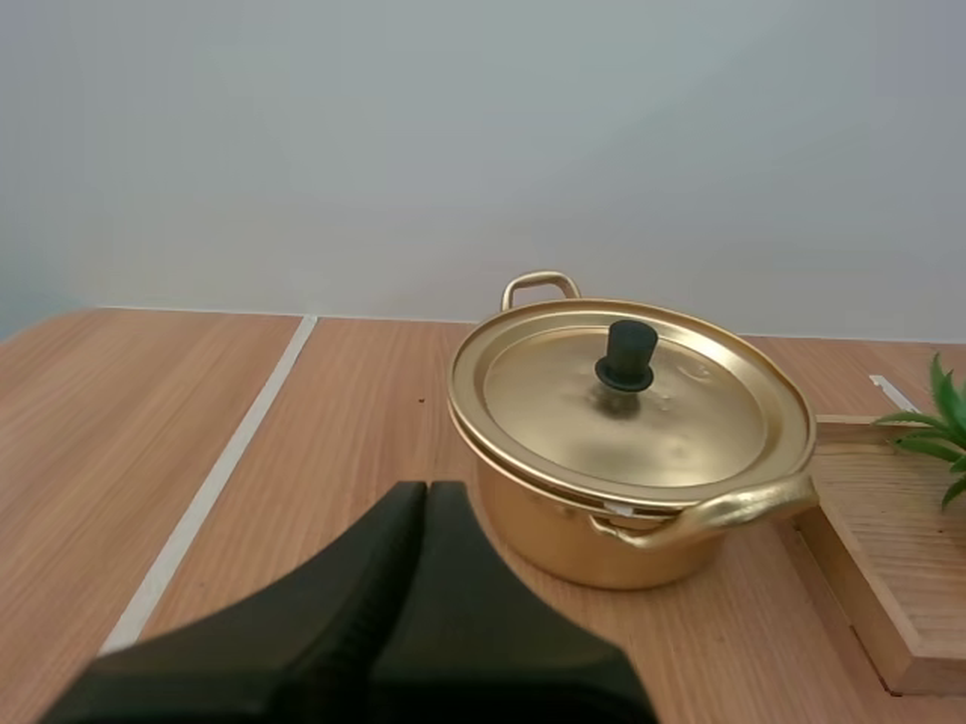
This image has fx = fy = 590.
**Question:** With the gripper opened to 20 cm, will the pot fit between the fingers? Yes or no?
**Answer:** yes

**Question:** which is nearer, the wooden tray or the pot
**Answer:** the pot

